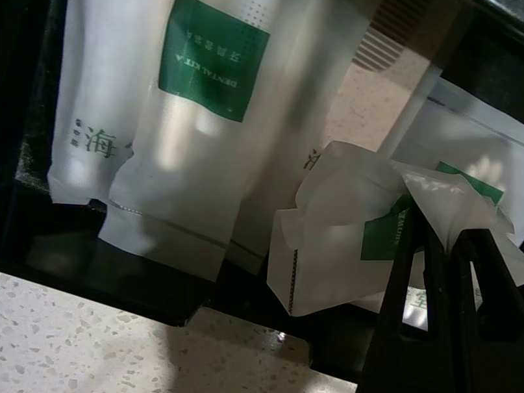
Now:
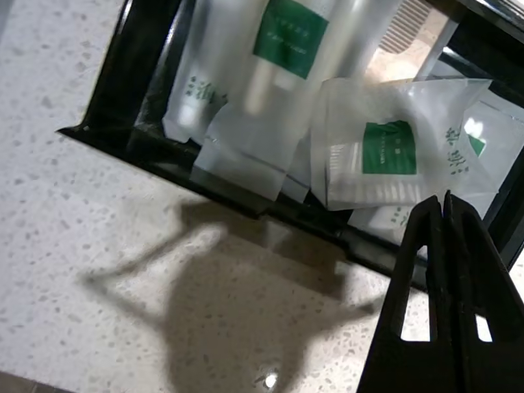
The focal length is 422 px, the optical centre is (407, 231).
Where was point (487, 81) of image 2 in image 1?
[510, 105]
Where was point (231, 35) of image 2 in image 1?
[125, 57]
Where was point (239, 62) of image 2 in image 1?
[141, 99]
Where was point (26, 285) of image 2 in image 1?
out of view
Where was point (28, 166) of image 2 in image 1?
out of view
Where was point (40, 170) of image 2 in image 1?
out of view
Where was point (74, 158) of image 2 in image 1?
out of view
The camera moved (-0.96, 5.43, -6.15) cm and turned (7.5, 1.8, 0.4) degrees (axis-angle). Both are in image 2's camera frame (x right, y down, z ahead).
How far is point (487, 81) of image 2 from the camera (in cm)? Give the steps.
Same point in image 1: (510, 105)
Lens distortion: small
Corrected for the turn = (510, 105) rotated by (-7.5, -1.8, -0.4) degrees = (493, 163)
Disparity in y = 163 − 81 = 82 px
Pixels from centre = 163 − 231 = -68 px
Depth = (focal length × move down − pixels from centre × move ahead) ÷ disparity = (422 × 5.43 − (-68) × (-6.15)) ÷ 82 = (2291.46 − 418.2) ÷ 82 = 1873.26 ÷ 82 = 22.8 cm
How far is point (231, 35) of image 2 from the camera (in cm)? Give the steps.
Same point in image 1: (125, 57)
Lens distortion: small
Corrected for the turn = (125, 57) rotated by (-7.5, -1.8, -0.4) degrees = (117, 118)
Disparity in x = 117 − 231 = -114 px
Pixels from centre = 117 − 407 = -290 px
Depth = (focal length × move right − pixels from centre × move ahead) ÷ disparity = (422 × (-0.96) − (-290) × (-6.15)) ÷ (-114) = (-405.12 − 1783.5) ÷ (-114) = -2188.62 ÷ (-114) = 19.2 cm
